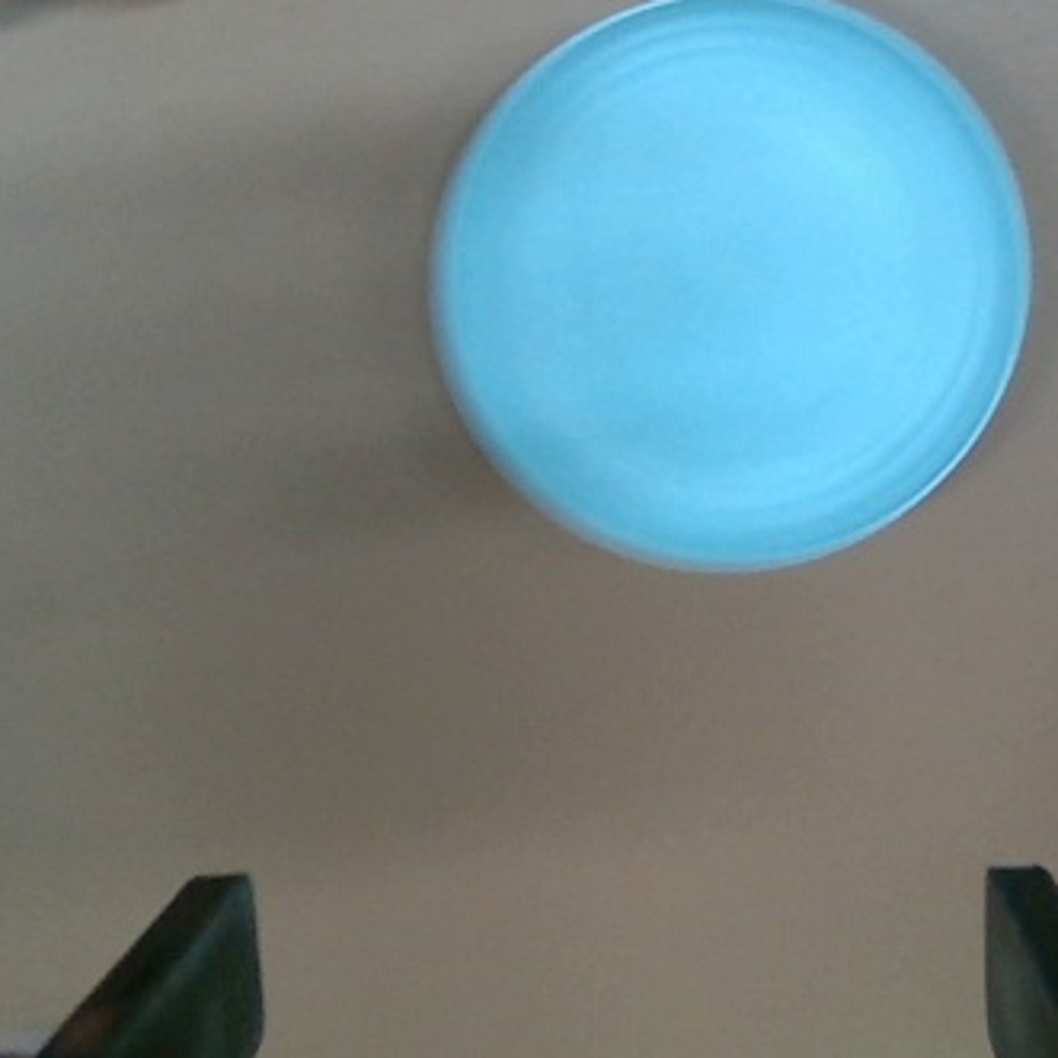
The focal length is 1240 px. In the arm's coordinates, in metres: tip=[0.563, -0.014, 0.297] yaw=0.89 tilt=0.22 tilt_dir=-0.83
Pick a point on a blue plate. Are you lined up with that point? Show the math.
Blue plate: pixel (733, 279)
Where the gripper would land: (695, 326)
Error right in the picture ≈ 0.014 m
Error up in the picture ≈ 0.018 m
Picture right, in the arm's axes = (cos(yaw), sin(yaw)) = (cos(0.89), sin(0.89)) = (0.629, 0.777)
Picture up, in the arm's axes = (-sin(yaw), cos(yaw)) = (-0.777, 0.629)
Move = error right * picture right + error up * picture up = 0.014 * (0.629, 0.777) + 0.018 * (-0.777, 0.629) = (-0.005, 0.022) m
Target = tip + move = (0.563, -0.014) + (-0.005, 0.022) = (0.558, 0.008) m
Length of the move = sqrt((-0.005)^2 + 0.022^2) = 0.023 m
Lined up (within 0.02 m)? 0.023 >= 0.02, so no
